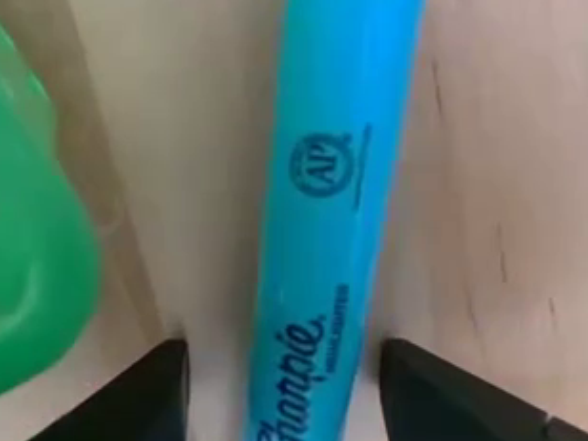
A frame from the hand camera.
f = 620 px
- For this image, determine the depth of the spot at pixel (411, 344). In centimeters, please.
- 10.5 cm
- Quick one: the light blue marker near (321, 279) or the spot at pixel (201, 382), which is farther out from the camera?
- The spot at pixel (201, 382)
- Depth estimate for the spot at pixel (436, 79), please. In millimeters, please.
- 100 mm
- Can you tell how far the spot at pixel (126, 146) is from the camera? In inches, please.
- 3.8 in
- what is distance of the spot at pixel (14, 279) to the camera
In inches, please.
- 3.7 in
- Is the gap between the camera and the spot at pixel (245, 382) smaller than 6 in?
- Yes
